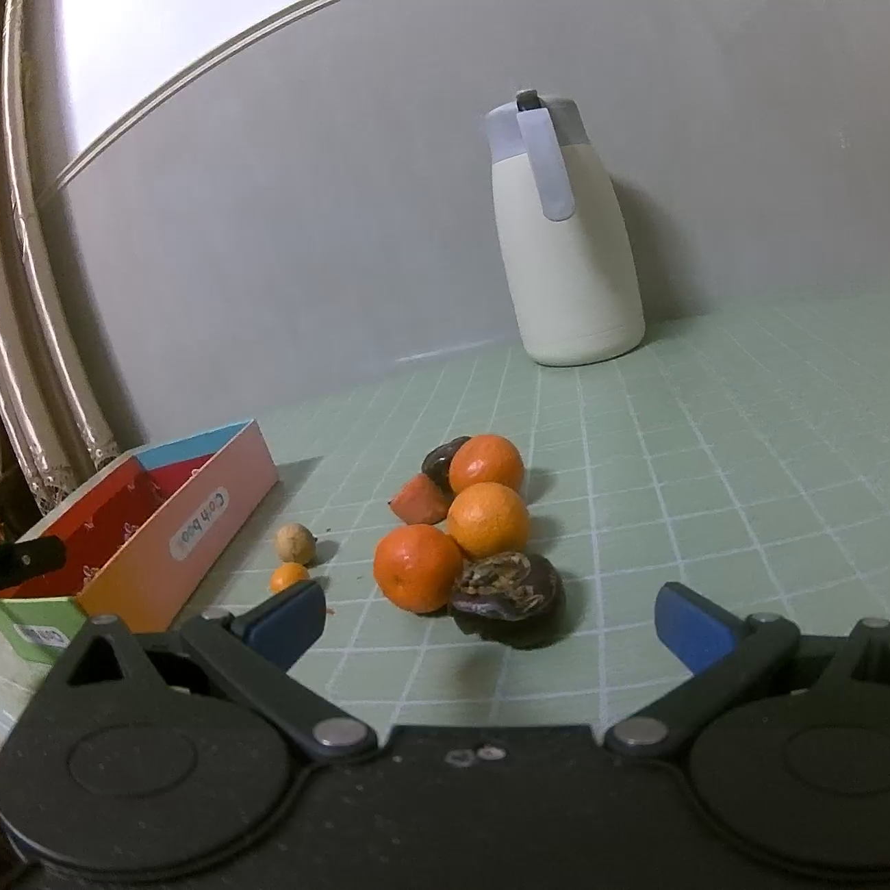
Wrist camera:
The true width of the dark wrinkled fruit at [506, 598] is 4.4 cm.
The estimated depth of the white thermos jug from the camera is 43.4 cm.
